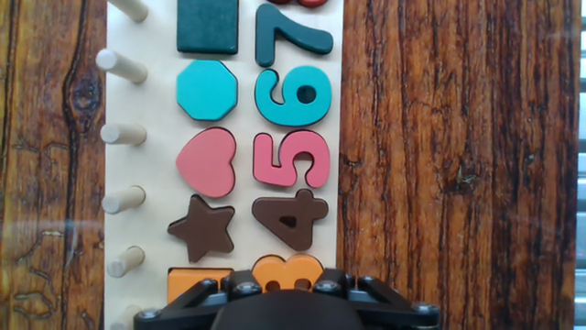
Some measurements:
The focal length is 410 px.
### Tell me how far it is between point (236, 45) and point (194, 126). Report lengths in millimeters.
55 millimeters

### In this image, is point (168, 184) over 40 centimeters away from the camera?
no

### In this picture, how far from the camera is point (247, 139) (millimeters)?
255 millimeters

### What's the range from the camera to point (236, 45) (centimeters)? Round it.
25 centimeters

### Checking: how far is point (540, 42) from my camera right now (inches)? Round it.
11 inches

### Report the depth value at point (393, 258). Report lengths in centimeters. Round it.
27 centimeters

